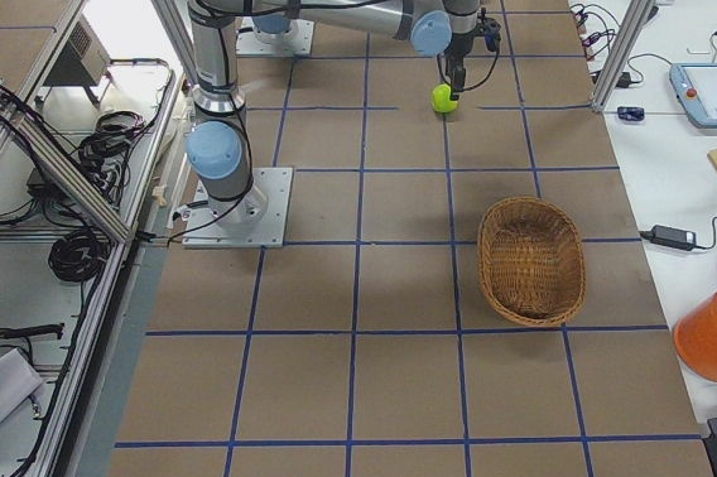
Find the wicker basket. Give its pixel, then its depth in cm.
(532, 260), 113.2 cm
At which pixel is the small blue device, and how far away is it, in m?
(626, 112), 1.492 m
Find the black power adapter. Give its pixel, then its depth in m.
(678, 239), 1.253 m
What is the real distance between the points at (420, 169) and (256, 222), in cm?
46.6
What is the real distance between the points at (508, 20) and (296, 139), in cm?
88.2
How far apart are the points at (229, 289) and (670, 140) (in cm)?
137.3
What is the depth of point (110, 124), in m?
2.300
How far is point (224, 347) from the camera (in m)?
1.049
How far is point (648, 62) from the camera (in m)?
1.641
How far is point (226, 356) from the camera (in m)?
1.037
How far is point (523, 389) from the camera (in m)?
1.000
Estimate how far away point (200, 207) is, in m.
1.215
